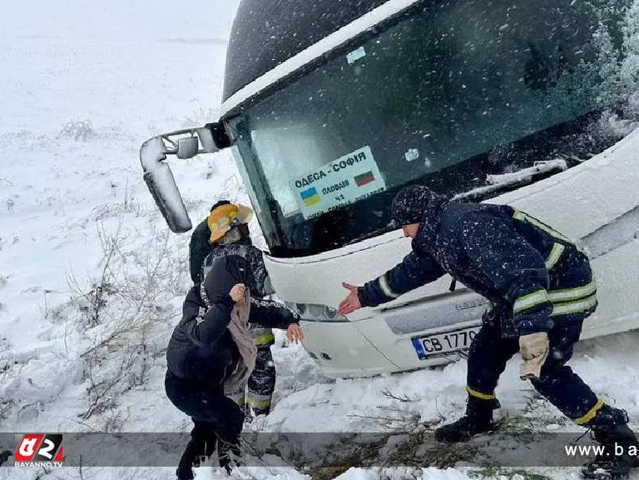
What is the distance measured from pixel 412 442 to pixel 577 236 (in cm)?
148

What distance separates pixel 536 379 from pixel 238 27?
321 centimetres

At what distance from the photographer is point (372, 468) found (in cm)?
276

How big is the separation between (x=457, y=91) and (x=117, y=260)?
5870 millimetres

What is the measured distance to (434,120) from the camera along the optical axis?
121 inches

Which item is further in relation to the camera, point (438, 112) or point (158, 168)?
point (158, 168)

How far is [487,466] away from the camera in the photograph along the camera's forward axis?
8.57ft

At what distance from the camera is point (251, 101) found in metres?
3.57

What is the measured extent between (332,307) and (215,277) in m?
0.83

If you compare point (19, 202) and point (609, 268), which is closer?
point (609, 268)

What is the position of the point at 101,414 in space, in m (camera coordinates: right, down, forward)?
(-1.73, 1.39, 4.41)

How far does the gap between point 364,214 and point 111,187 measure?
937cm

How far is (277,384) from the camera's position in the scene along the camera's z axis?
4.65 m

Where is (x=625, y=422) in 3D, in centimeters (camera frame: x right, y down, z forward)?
(142, 85, 241)

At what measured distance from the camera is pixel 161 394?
4.66 metres

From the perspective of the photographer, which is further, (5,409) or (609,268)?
(5,409)

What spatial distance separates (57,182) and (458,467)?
11.5 m

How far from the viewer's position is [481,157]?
9.78ft

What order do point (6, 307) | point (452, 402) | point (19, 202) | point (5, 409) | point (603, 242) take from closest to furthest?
point (603, 242) → point (452, 402) → point (5, 409) → point (6, 307) → point (19, 202)

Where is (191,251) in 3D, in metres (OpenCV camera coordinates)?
(-1.04, 0.09, 4.46)

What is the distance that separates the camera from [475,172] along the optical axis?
300cm

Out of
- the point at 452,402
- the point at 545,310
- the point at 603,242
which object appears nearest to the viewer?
the point at 545,310

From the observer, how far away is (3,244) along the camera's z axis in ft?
28.3
